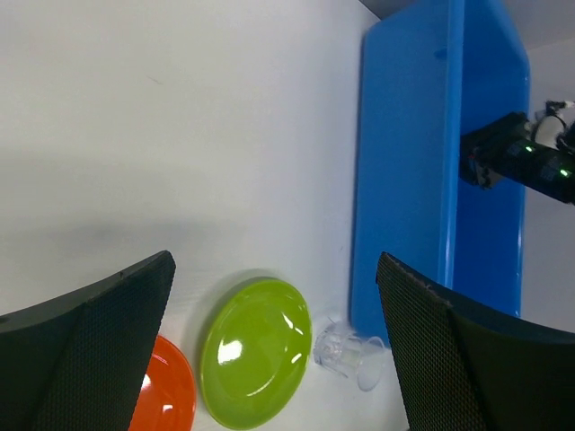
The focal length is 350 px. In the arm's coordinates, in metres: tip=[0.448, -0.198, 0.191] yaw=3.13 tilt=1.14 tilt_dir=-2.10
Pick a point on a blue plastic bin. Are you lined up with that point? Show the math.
Blue plastic bin: at (446, 63)
Spot straight below the gripper: (113, 244)
Gap right in the picture ≈ 0.296 m
Gap up in the picture ≈ 0.198 m
Picture right, in the arm's axes = (cos(yaw), sin(yaw)) = (cos(3.13), sin(3.13)) = (-1.000, 0.012)
Picture up, in the arm's axes = (-sin(yaw), cos(yaw)) = (-0.012, -1.000)
Move = gap right × picture right + gap up × picture up = 0.296 × (-1.000, 0.012) + 0.198 × (-0.012, -1.000) = (-0.298, -0.194) m
New position = tip + move = (0.448, -0.198) + (-0.298, -0.194) = (0.150, -0.392) m
Length of the move = √((-0.298)² + (-0.194)²) = 0.356 m
Lined up (within 0.02 m)? 0.356 ≥ 0.02, so no
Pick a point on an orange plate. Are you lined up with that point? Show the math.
Orange plate: at (166, 401)
Spot straight below the gripper: (113, 244)
Gap right in the picture ≈ 0.044 m
Gap up in the picture ≈ -0.134 m
Picture right, in the arm's axes = (cos(yaw), sin(yaw)) = (cos(3.13), sin(3.13)) = (-1.000, 0.012)
Picture up, in the arm's axes = (-sin(yaw), cos(yaw)) = (-0.012, -1.000)
Move = gap right × picture right + gap up × picture up = 0.044 × (-1.000, 0.012) + (-0.134) × (-0.012, -1.000) = (-0.042, 0.135) m
New position = tip + move = (0.448, -0.198) + (-0.042, 0.135) = (0.406, -0.063) m
Length of the move = √((-0.042)² + 0.135²) = 0.141 m
Lined up (within 0.02 m)? 0.141 ≥ 0.02, so no
